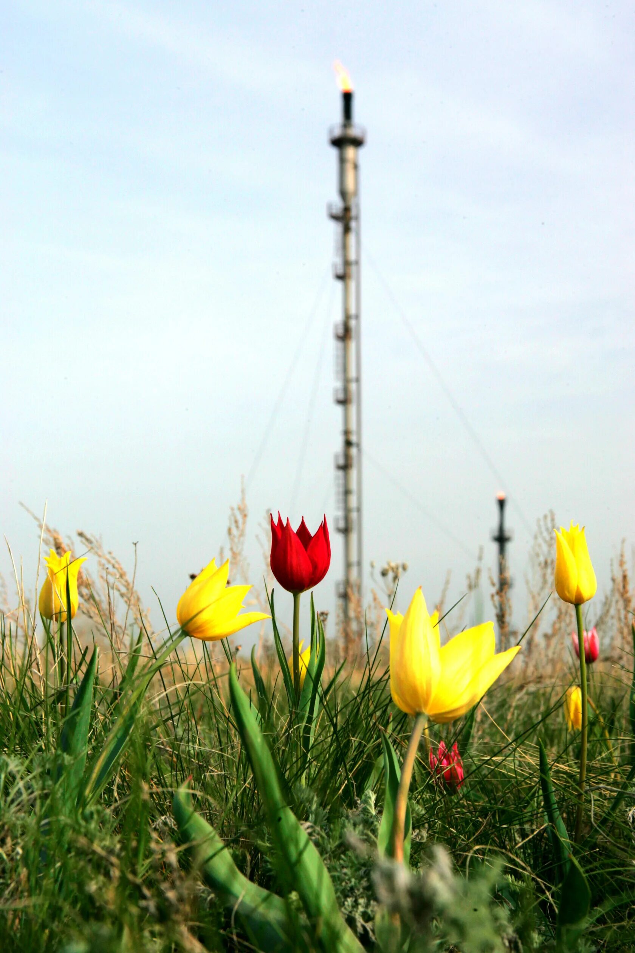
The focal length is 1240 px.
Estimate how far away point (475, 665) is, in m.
0.716
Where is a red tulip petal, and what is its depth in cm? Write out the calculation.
Pixel: (291, 562)
Edges: (287, 520), (298, 592)
Apparent size = √((298 − 287)² + (592 − 520)²) = 73 px
True size ≈ 5.1 cm
Distance = focal length × true size ÷ apparent size = 1240 × 5.1 ÷ 73 = 86.6 cm
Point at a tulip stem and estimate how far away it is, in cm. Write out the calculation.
Pixel: (583, 727)
Edges: (579, 842), (581, 605)
Apparent size = √((581 − 579)² + (842 − 605)²) = 237 px
True size ≈ 18.0 cm
Distance = focal length × true size ÷ apparent size = 1240 × 18.0 ÷ 237 = 94.2 cm
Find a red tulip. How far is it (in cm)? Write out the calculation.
Pixel: (299, 554)
Edges: (287, 519), (304, 591)
Apparent size = √((304 − 287)² + (591 − 519)²) = 74 px
True size ≈ 5.2 cm
Distance = focal length × true size ÷ apparent size = 1240 × 5.2 ÷ 74 = 87.1 cm
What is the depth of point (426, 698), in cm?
70.3
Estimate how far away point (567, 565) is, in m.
0.948
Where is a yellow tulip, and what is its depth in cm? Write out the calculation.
Pixel: (440, 664)
Edges: (390, 642), (490, 684)
Apparent size = √((490 − 390)² + (684 − 642)²) = 108 px
True size ≈ 6.2 cm
Distance = focal length × true size ÷ apparent size = 1240 × 6.2 ÷ 108 = 71.2 cm
